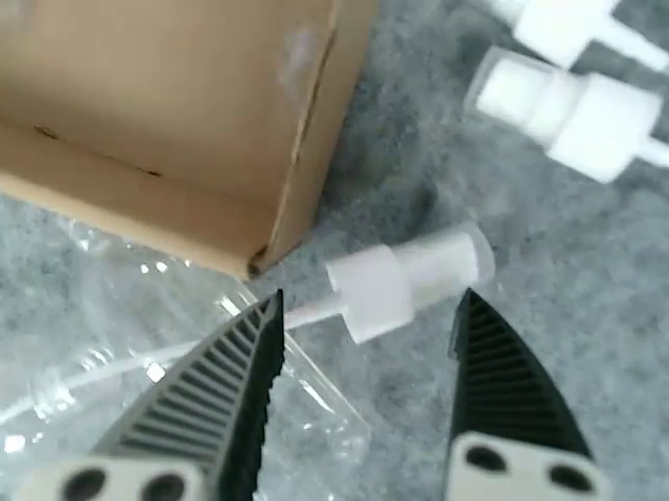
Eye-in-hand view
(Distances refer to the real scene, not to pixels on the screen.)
the spot at x=443, y=427–the spot at x=537, y=219 distance	7.1 cm
line length the spot at x=603, y=222 to the spot at x=65, y=428	20.0 cm
the spot at x=537, y=219 distance to camera	13.7 cm
the spot at x=388, y=428 camera range	15.6 cm
far object the spot at x=65, y=428 vs the spot at x=561, y=208	the spot at x=65, y=428
